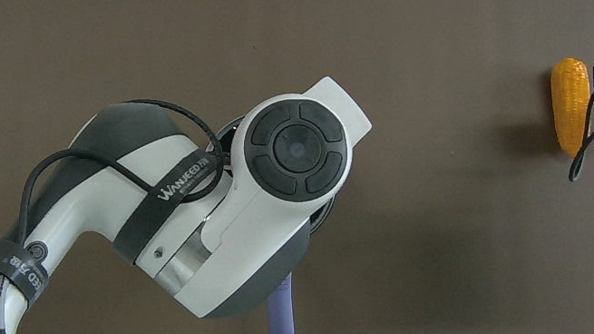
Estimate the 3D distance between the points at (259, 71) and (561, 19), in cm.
45.5
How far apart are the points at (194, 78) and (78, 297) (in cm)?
34.5
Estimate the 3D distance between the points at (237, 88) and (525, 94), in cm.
41.6
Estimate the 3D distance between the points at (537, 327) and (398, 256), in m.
0.211
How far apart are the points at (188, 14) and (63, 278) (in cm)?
41.4
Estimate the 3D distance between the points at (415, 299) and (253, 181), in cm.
53.5
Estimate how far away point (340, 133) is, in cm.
42.1
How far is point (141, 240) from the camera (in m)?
0.439
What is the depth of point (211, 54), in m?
0.899
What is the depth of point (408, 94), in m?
0.895
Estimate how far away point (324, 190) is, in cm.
40.8
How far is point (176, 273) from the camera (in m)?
0.442
